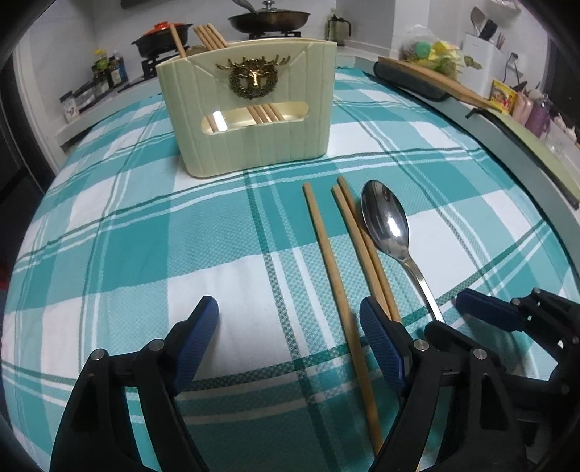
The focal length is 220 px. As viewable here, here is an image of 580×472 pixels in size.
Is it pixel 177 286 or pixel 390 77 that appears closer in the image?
pixel 177 286

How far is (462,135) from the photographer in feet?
0.96

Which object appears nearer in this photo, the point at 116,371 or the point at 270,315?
the point at 116,371

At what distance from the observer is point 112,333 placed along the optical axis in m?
0.12

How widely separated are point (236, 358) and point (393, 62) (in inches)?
26.50

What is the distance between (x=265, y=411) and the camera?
9.5cm

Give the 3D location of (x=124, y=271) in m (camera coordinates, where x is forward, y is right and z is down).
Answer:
(0.148, -0.135, 0.025)

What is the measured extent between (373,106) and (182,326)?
0.42 metres

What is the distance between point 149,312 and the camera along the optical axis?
0.426 ft

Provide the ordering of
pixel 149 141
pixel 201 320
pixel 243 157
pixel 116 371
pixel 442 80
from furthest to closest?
pixel 442 80 > pixel 149 141 > pixel 243 157 > pixel 201 320 > pixel 116 371

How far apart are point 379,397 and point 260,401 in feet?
0.22

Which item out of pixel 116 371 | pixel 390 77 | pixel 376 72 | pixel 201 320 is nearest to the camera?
pixel 116 371

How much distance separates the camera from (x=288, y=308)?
0.13 m

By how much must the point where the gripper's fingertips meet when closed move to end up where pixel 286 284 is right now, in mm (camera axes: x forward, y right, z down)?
(13, -1, -7)

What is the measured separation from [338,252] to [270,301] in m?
0.06

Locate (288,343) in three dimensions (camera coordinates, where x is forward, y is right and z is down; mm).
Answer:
(120, 0, 59)

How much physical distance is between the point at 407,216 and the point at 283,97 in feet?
0.49

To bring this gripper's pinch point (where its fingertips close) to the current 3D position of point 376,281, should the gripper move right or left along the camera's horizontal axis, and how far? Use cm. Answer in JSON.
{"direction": "right", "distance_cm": 5.8}

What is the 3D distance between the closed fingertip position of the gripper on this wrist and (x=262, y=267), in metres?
0.03

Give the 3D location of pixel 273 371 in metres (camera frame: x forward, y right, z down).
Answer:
(0.110, -0.008, 0.073)

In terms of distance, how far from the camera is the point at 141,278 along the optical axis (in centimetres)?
14.5

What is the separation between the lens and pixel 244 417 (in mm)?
93

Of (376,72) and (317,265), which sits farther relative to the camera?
(376,72)

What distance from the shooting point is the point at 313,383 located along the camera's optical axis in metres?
0.10

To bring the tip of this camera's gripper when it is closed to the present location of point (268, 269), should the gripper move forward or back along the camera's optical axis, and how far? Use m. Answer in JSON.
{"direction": "forward", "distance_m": 0.019}

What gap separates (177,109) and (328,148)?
0.17 meters

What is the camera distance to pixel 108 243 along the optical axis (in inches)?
6.49
